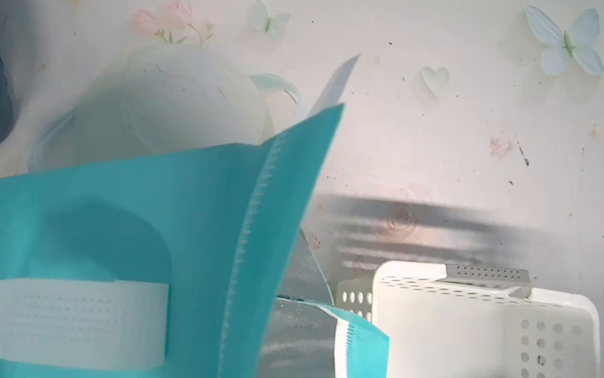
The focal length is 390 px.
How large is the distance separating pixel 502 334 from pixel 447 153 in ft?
0.589

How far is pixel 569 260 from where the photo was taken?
0.506 m

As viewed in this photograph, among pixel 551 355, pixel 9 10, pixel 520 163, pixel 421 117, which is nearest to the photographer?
pixel 9 10

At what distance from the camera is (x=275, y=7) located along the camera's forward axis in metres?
0.430

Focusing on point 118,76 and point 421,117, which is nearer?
point 118,76

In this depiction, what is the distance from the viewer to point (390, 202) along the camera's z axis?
43.7cm

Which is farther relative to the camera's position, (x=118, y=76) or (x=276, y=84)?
(x=276, y=84)

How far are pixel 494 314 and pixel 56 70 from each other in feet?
1.577

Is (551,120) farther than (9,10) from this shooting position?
Yes

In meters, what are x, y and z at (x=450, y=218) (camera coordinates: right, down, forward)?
(0.150, 0.032, 0.460)

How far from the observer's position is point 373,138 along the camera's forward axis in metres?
0.444

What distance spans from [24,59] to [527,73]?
0.548 m

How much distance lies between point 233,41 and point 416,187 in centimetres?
23.8

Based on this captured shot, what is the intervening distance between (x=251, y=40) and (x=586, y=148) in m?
0.410

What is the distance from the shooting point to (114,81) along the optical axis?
0.353 m

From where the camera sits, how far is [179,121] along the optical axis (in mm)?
370

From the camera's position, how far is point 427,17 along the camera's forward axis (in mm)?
498

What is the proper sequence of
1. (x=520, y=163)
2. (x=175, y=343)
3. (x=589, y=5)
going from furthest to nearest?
(x=589, y=5) > (x=520, y=163) > (x=175, y=343)

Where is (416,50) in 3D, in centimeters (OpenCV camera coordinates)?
(11.9, -14.1, 48.4)

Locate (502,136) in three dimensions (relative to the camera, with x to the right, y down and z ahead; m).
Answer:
(0.215, -0.052, 0.504)

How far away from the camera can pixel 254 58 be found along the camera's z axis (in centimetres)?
41.1

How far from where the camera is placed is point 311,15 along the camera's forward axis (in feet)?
1.459

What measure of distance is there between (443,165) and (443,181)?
0.016m
